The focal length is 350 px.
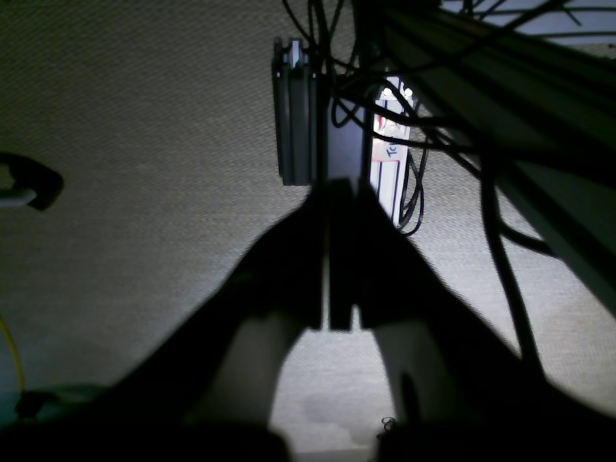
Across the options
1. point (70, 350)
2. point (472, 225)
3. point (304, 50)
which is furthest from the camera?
point (70, 350)

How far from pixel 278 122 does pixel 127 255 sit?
1.560 feet

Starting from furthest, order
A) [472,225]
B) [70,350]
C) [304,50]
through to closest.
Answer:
[70,350] → [472,225] → [304,50]

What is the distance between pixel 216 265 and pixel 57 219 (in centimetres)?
32.6

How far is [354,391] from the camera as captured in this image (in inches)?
43.28

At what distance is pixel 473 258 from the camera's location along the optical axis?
2.528 ft

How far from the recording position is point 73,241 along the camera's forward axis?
793 mm

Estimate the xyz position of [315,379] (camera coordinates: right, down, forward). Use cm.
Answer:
(2.5, 45.4, 106.1)

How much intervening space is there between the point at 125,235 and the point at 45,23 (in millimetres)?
389

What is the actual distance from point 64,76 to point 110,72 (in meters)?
0.07

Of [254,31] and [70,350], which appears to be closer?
[254,31]

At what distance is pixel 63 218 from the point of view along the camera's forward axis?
759mm

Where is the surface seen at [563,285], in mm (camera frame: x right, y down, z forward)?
(642, 138, 813)

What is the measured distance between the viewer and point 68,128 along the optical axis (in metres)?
0.65

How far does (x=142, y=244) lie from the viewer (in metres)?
0.79

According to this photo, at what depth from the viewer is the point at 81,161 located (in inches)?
27.05

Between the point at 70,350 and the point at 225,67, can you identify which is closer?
the point at 225,67

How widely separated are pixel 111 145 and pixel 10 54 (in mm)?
183

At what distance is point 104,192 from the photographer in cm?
72.2

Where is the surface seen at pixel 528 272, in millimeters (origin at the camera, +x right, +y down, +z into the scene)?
(533, 100, 792)

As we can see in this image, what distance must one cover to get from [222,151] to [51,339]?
0.75 metres

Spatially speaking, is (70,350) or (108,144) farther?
(70,350)

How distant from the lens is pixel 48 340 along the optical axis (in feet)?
3.23
